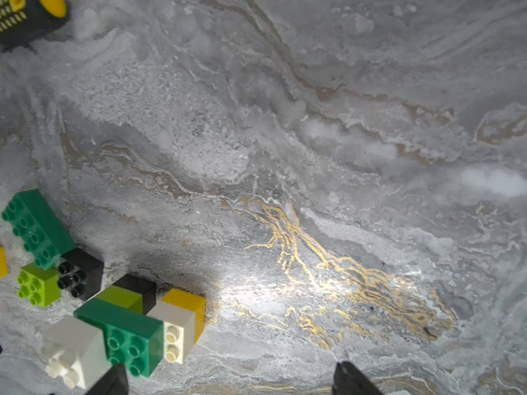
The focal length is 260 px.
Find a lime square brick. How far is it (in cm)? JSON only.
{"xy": [38, 282], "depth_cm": 25.8}
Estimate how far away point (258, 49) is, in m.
0.156
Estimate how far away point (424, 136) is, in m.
0.142
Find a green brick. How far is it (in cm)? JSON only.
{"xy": [46, 238], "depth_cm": 23.7}
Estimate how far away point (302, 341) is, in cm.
20.1
